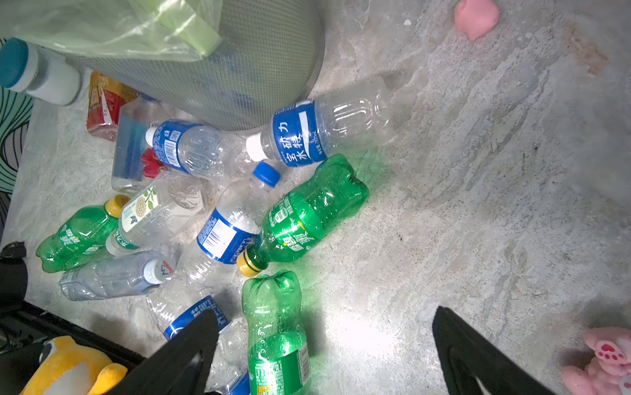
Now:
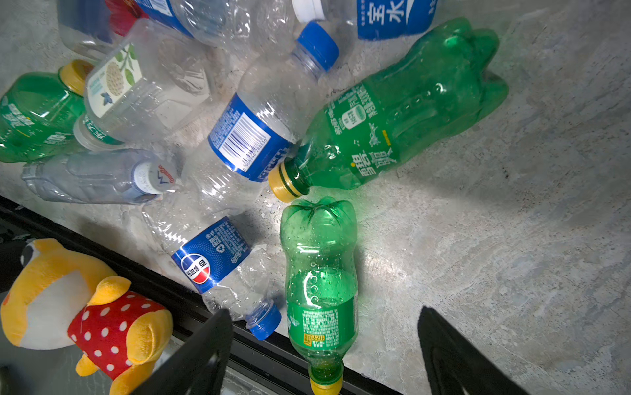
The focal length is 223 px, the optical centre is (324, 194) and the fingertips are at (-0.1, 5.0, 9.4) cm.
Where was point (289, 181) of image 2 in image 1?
[249, 261]
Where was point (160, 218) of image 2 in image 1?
[159, 301]
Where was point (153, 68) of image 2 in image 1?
[166, 198]
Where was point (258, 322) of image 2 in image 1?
[231, 390]
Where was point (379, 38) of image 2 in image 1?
[300, 165]
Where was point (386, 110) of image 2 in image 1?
[297, 209]
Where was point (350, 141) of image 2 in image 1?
[280, 230]
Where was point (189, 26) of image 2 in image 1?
[190, 171]
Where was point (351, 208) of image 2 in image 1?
[294, 276]
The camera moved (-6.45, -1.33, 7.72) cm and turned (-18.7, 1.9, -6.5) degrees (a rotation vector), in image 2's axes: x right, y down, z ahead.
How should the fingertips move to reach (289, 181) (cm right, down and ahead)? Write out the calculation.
In image 1: (249, 261)
Lens distortion: small
Corrected for the turn = (249, 261) rotated by (18.7, -1.9, 6.5) degrees = (241, 178)
Parallax in x = 241 − 289 = -48 px
Pixels from centre = 241 − 324 = -83 px
Depth = (focal length × move right − pixels from centre × move ahead) ÷ parallax = (223 × (-6.45) − (-83) × 7.72) ÷ (-48) = (-1438.35 − (-640.76)) ÷ (-48) = -797.59 ÷ (-48) = 16.6 cm
Right of the camera = (x − centre x) × depth ÷ focal length = (289 − 324) × 16.6 ÷ 223 = -2.6 cm
Down from the camera = (y − centre y) × depth ÷ focal length = (181 − 194) × 16.6 ÷ 223 = -1.0 cm
From the fingertips = (right, down, depth) − fingertips = (-2.6, -1.0, 16.6) − (-0.1, 5.0, 9.4) = (-2.5, -6.0, 7.2) cm
Between the fingers? no
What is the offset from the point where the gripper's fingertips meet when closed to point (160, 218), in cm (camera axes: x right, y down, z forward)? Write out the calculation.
In image 1: (159, 301)
Lens distortion: small, but non-square pixels can throw off triangulation
Depth ≈ 18.5 cm
Right of the camera = (x − centre x) × depth ÷ focal length = (160 − 324) × 18.5 ÷ 223 = -13.6 cm
Down from the camera = (y − centre y) × depth ÷ focal length = (218 − 194) × 18.5 ÷ 223 = 2.0 cm
From the fingertips = (right, down, depth) − fingertips = (-13.6, 2.0, 18.5) − (-0.1, 5.0, 9.4) = (-13.5, -3.0, 9.1) cm
Between the fingers? no
